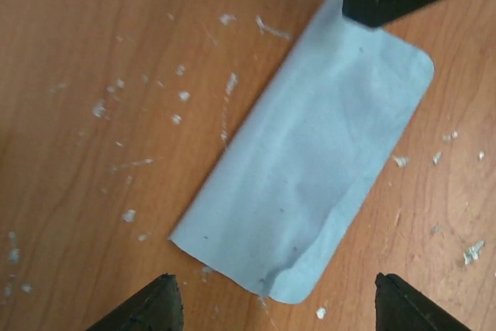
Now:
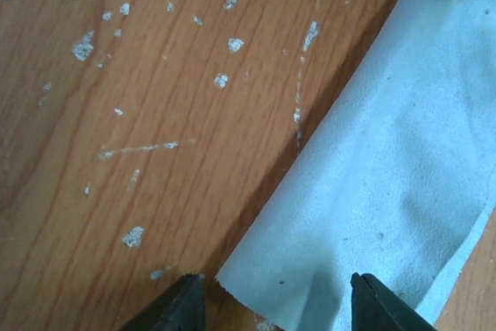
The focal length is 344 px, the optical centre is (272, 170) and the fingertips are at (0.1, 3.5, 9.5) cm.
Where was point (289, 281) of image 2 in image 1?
[211, 237]
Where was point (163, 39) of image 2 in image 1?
[142, 98]
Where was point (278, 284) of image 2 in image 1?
[204, 238]
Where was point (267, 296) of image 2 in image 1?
[199, 246]
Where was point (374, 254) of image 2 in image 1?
[277, 222]
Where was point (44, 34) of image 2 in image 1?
[78, 105]
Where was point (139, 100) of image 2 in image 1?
[130, 136]
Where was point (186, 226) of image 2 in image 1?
[158, 209]
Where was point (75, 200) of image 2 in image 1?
[98, 196]
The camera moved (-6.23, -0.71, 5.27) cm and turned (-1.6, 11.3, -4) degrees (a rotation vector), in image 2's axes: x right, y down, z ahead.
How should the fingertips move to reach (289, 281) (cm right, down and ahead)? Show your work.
Same point in image 1: (211, 237)
Lens distortion: small
Corrected for the turn = (211, 237) rotated by (1.6, -11.3, 4) degrees = (133, 224)
Shift in x = 133 − 289 = -156 px
Pixels from centre = 133 − 272 = -139 px
Depth = (focal length × move right − pixels from centre × move ahead) / shift = (344 × (-6.23) − (-139) × 5.27) / (-156) = (-2143.12 − (-732.53)) / (-156) = -1410.59 / (-156) = 9.0 cm
Right of the camera = (x − centre x) × depth / focal length = (289 − 272) × 9.0 / 344 = 0.4 cm
Down from the camera = (y − centre y) × depth / focal length = (281 − 170) × 9.0 / 344 = 2.9 cm
From the fingertips = (right, down, depth) − fingertips = (0.4, 2.9, 9.0) − (0.1, 3.5, 9.5) = (0.3, -0.6, -0.5) cm
Between the fingers? yes
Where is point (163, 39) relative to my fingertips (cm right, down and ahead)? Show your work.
Same point in image 1: (142, 98)
Lens distortion: small
Corrected for the turn = (142, 98) rotated by (1.6, -11.3, 4) degrees = (62, 68)
Shift in x = 62 − 163 = -101 px
Pixels from centre = 62 − 272 = -210 px
Depth = (focal length × move right − pixels from centre × move ahead) / shift = (344 × (-6.23) − (-210) × 5.27) / (-101) = (-2143.12 − (-1106.7)) / (-101) = -1036.42 / (-101) = 10.3 cm
Right of the camera = (x − centre x) × depth / focal length = (163 − 272) × 10.3 / 344 = -3.3 cm
Down from the camera = (y − centre y) × depth / focal length = (39 − 170) × 10.3 / 344 = -3.9 cm
From the fingertips = (right, down, depth) − fingertips = (-3.3, -3.9, 10.3) − (0.1, 3.5, 9.5) = (-3.4, -7.4, 0.8) cm
Between the fingers? no
